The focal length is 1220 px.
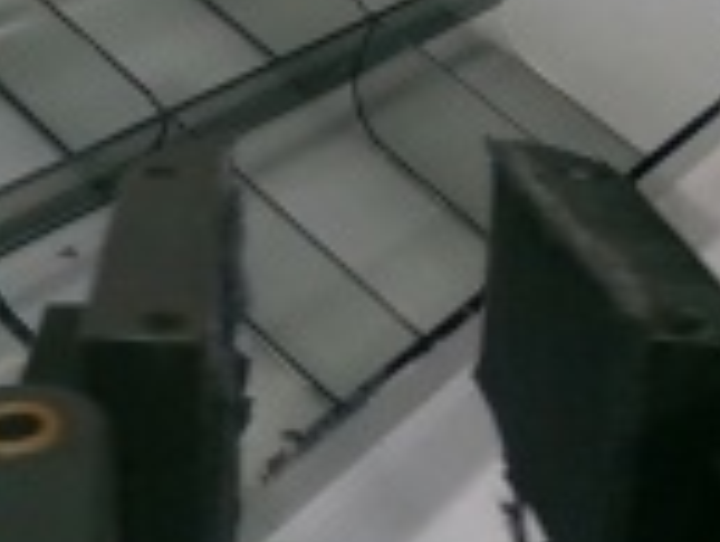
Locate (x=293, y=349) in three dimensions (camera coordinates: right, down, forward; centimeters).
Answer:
(-1.2, 1.3, 20.8)

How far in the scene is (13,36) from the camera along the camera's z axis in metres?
0.213

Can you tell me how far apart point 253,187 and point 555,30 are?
0.307 feet

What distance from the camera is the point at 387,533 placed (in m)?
0.192

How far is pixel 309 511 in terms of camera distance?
0.620 feet

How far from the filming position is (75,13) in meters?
0.247

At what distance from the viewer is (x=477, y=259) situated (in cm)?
24.1

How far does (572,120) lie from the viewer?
0.285 m

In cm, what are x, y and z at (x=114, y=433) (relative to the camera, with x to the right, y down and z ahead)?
(-1.6, 1.0, 7.7)

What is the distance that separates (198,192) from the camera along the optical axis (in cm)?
9.8

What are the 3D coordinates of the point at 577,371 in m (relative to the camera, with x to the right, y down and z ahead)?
(0.015, 0.007, 0.087)

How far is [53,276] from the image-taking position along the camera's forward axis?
196 mm

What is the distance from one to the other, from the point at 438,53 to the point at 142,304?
0.684 ft

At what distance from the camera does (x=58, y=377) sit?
0.083 meters
